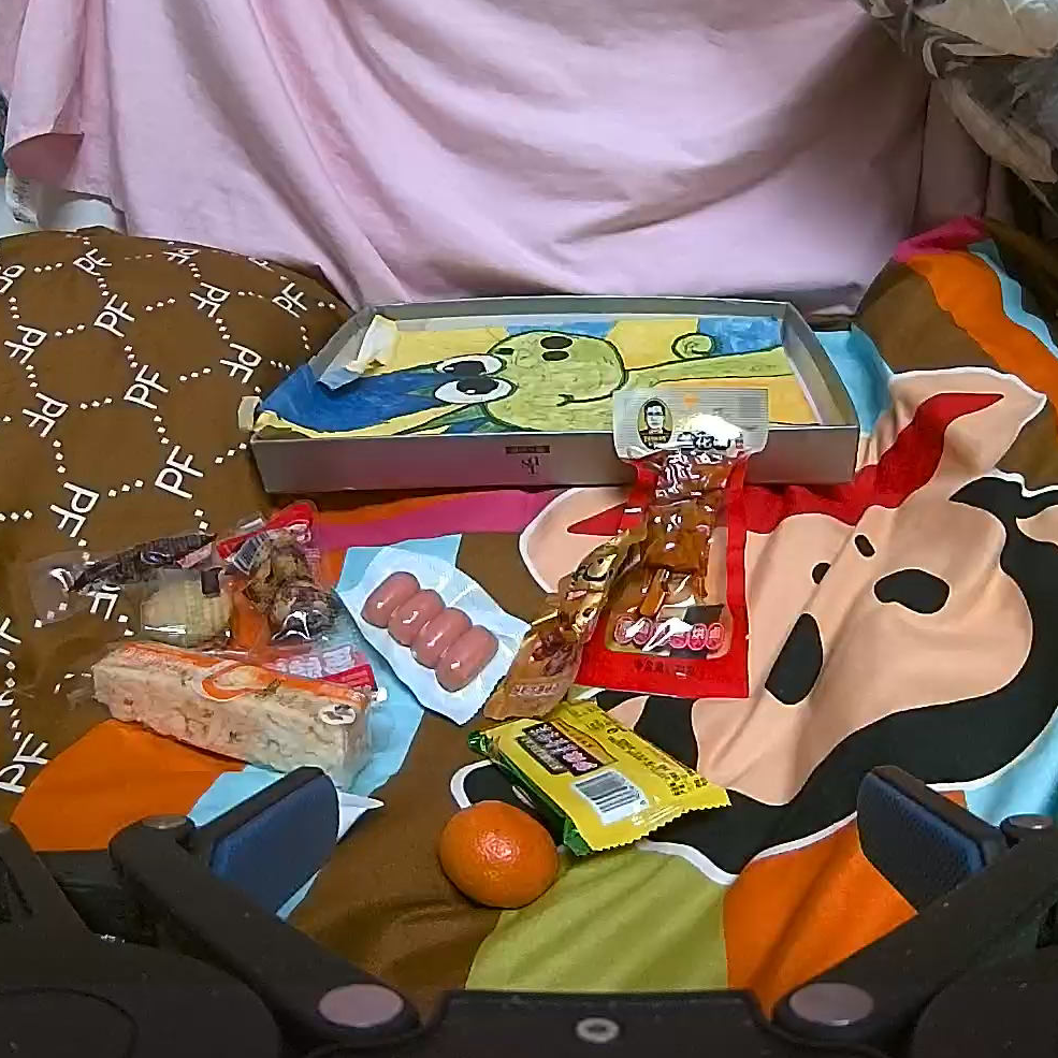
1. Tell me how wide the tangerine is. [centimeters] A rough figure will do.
4
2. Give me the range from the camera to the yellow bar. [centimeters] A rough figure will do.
28
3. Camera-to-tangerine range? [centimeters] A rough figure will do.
23
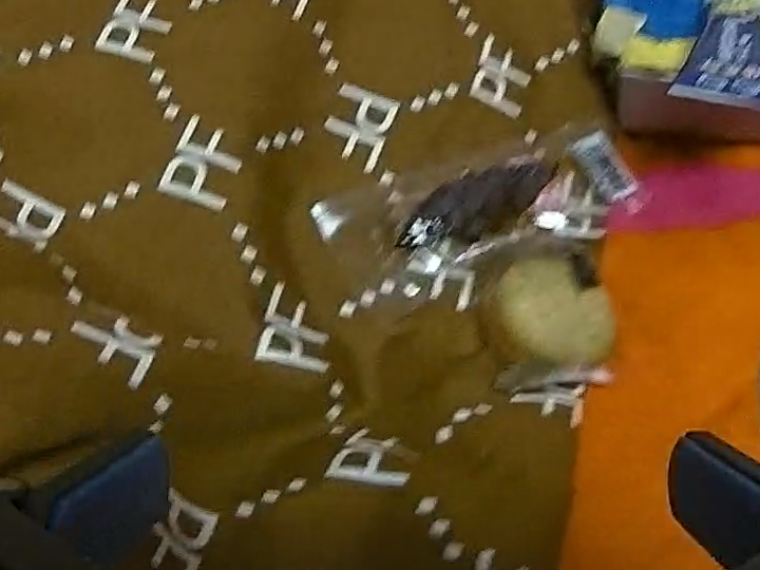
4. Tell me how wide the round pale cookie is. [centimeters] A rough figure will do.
5
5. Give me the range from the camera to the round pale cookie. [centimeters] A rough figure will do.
28
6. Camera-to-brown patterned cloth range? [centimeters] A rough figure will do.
27
